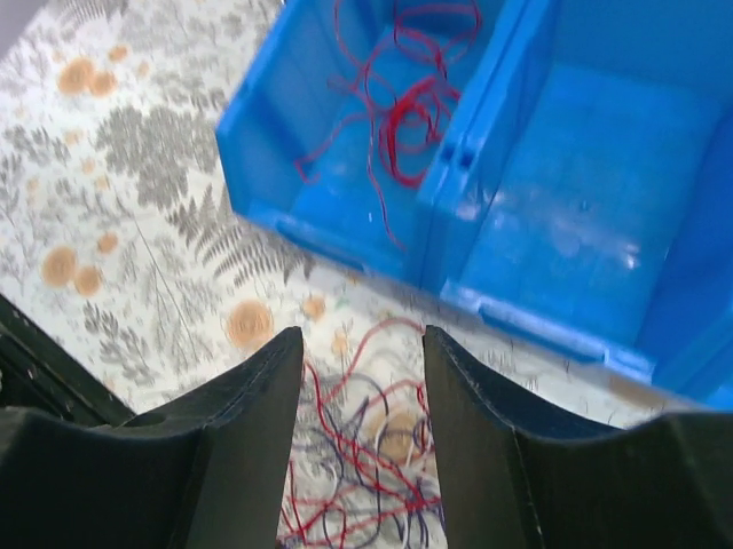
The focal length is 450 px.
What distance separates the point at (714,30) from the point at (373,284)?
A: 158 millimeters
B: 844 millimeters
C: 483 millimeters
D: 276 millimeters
D

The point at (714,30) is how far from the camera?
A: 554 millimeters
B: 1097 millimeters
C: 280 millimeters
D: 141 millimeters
C

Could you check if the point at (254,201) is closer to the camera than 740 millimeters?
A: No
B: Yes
B

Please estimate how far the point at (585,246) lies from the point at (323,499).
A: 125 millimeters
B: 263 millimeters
B

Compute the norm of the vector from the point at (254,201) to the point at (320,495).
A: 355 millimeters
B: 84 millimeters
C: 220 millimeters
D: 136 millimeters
C

